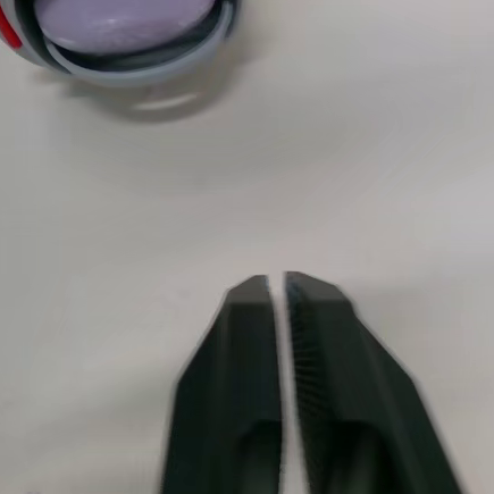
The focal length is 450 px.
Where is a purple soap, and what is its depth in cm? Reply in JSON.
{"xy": [88, 17], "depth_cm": 11.2}
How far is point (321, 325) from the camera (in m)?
0.07
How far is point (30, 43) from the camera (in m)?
0.12
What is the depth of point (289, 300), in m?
0.09
